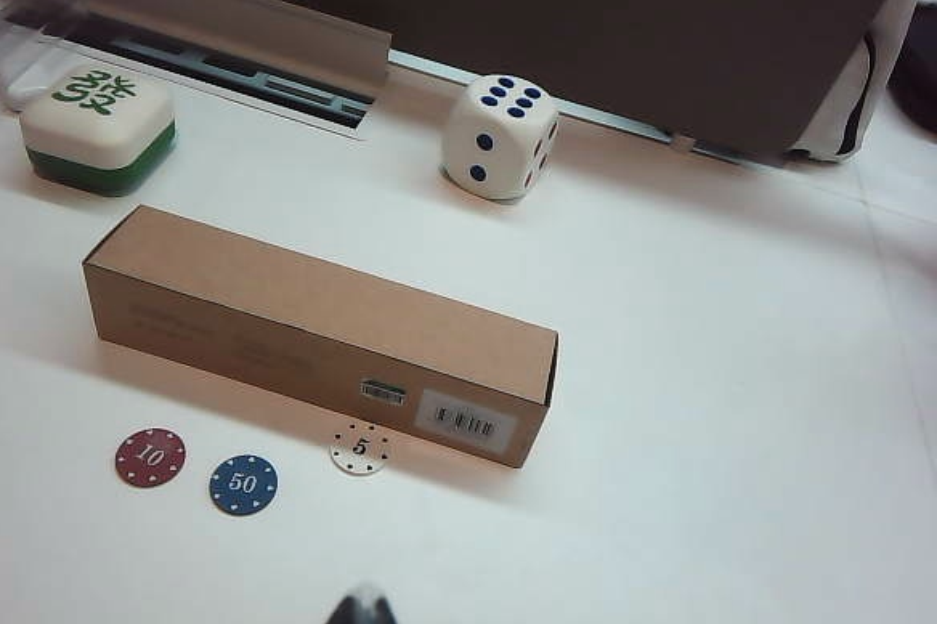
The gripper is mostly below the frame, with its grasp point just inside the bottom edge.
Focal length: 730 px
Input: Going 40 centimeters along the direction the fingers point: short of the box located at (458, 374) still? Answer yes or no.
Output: No
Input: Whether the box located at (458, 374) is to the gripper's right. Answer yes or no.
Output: Yes
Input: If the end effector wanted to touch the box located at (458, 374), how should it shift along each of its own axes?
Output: Right 1.8 centimeters, then down 17.4 centimeters, then forward 28.8 centimeters
